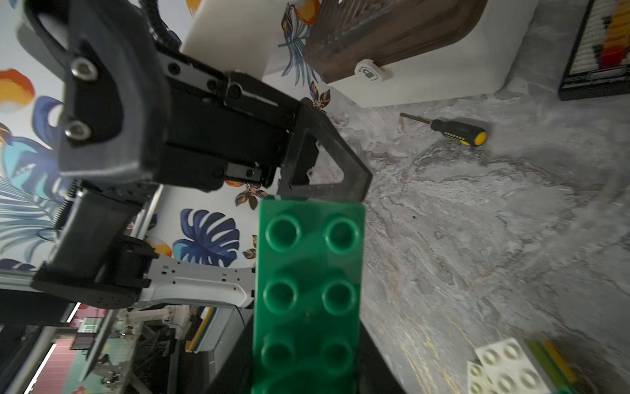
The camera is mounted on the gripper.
I need to know which is nearer the camera, the spot at (x=415, y=357) or the spot at (x=194, y=66).
1: the spot at (x=415, y=357)
2: the spot at (x=194, y=66)
Answer: 2
Find the difference in distance from the camera, the spot at (x=301, y=15) versus the spot at (x=440, y=345).
1: 13.8 inches
2: 9.0 inches
3: 3.9 inches
4: 5.9 inches
Answer: 1
How far is the spot at (x=415, y=288) from me, looking through this camera?
1: 69.9 inches
2: 40.7 inches
3: 23.7 inches
4: 13.8 inches
Answer: 4
Estimate the distance between the camera and the spot at (x=291, y=368).
1: 1.6 inches
2: 2.5 inches
3: 3.9 inches
4: 6.2 inches
Answer: 2
